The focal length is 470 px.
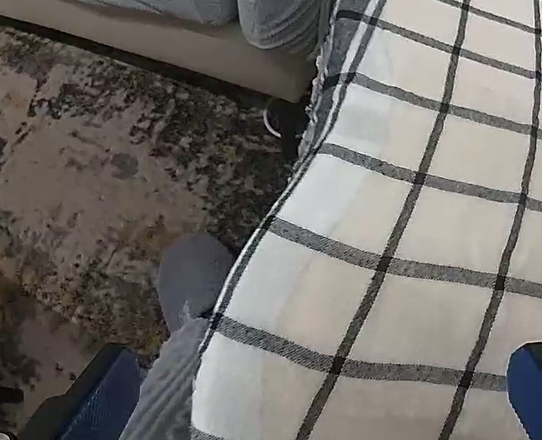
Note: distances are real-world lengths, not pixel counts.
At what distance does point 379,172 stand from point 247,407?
0.134 metres

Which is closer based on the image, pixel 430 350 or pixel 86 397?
pixel 86 397

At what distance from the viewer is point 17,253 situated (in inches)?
28.47

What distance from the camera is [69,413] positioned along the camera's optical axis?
81 millimetres

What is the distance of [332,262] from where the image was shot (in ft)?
0.713

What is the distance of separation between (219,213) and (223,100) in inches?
9.10

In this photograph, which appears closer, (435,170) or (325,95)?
(435,170)

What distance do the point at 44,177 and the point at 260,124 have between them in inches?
16.16

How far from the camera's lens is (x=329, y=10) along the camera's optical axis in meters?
0.446

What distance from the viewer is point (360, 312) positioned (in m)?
0.207

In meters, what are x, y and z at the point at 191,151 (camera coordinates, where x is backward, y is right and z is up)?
(-0.804, -0.140, 0.119)

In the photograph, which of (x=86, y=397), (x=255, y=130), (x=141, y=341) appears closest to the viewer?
(x=86, y=397)

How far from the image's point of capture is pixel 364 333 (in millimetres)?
203

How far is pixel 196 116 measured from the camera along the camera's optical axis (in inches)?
32.85

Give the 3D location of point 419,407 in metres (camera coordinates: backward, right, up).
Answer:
(-0.189, 0.065, -0.084)

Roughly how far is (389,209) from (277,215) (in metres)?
0.056

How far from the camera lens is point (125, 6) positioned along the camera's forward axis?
1.829 feet

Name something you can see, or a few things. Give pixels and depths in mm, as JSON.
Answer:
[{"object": "cloth-covered table", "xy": [443, 234], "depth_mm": 223}, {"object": "rug", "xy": [26, 158], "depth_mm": 798}]
